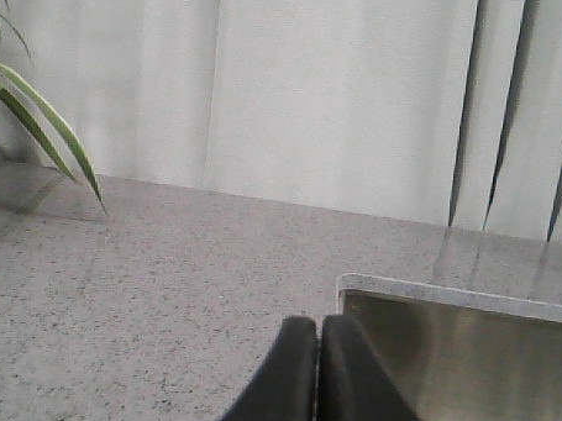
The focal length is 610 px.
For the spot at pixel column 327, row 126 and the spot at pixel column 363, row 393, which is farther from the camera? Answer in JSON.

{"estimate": "spot at pixel column 327, row 126"}

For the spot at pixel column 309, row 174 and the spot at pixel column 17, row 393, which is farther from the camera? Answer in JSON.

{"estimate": "spot at pixel column 309, row 174"}

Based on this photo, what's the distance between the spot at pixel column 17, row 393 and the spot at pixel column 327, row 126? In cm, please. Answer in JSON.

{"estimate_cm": 43.8}

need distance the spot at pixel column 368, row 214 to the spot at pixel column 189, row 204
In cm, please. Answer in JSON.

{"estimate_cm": 19.8}

